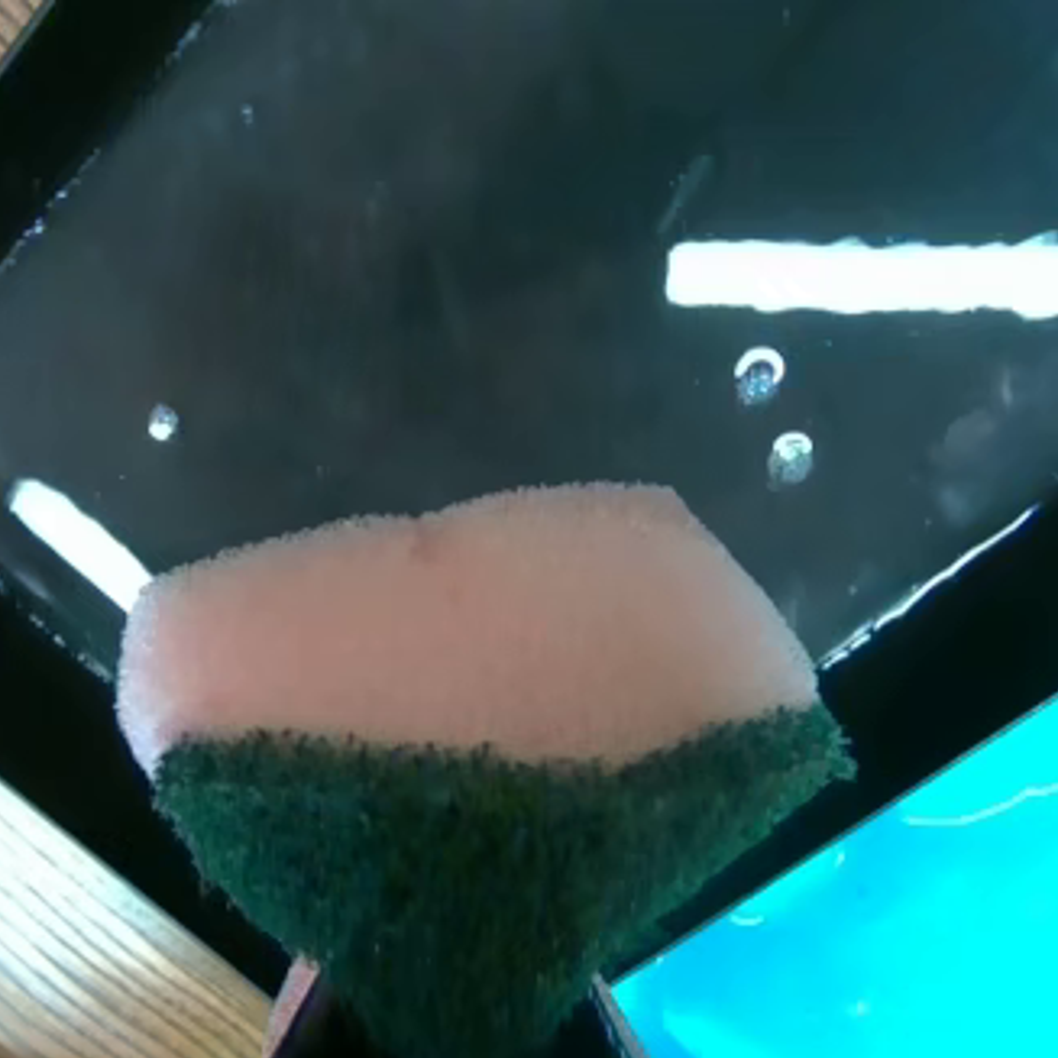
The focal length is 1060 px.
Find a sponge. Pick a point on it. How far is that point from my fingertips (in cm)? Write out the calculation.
Where the fingertips would meet: at (436, 956), depth ≈ 9.5 cm
Sponge: at (477, 723), depth ≈ 6.9 cm
Forward = object depth − fingertip depth = 6.9 − 9.5 = -2.6 cm
Right of the fingertips ≈ 0.3 cm
Down from the fingertips ≈ -2.5 cm
Straight-line distance = √(forward² + right² + down²) = √((-2.6)² + 0.3² + (-2.5)²) = 3.6 cm
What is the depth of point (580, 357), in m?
0.198
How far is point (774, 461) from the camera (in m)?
0.202
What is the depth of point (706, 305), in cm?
19.2
